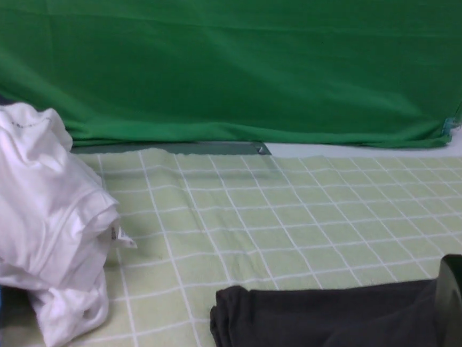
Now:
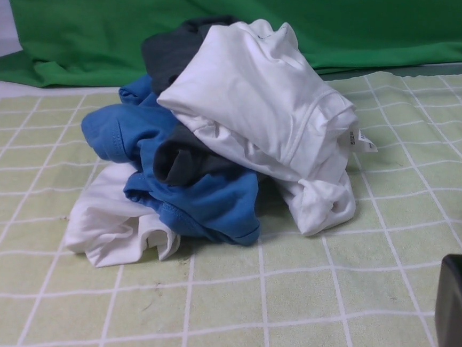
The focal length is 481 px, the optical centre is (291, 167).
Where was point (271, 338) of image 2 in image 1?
out of view
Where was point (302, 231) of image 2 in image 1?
[47, 345]
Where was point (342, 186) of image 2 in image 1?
[96, 290]
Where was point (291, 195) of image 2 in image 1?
[40, 302]
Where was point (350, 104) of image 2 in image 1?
[112, 202]
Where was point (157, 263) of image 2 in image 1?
out of view
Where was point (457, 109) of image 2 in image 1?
[220, 193]
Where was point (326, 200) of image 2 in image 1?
[76, 311]
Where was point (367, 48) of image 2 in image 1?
[145, 120]
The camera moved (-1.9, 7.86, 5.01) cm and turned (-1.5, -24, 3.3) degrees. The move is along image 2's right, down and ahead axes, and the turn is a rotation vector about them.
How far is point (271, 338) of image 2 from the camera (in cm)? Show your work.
Same point in image 1: out of view, so can't triangulate
Depth: about 27.9 cm
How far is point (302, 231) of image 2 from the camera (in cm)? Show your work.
Same point in image 1: (47, 345)
Lens distortion: small
Corrected for the turn = (47, 345) rotated by (1.5, 24, -3.3) degrees = (276, 320)
Parallax in y = 320 - 231 = 89 px
Pixels from centre = 320 - 167 = 153 px
Depth = (focal length * move down - pixels from centre * move ahead) / parallax = (481 * 7.86 - 153 * 5.01) / 89 = (3780.66 - 766.53) / 89 = 3014.13 / 89 = 33.9 cm
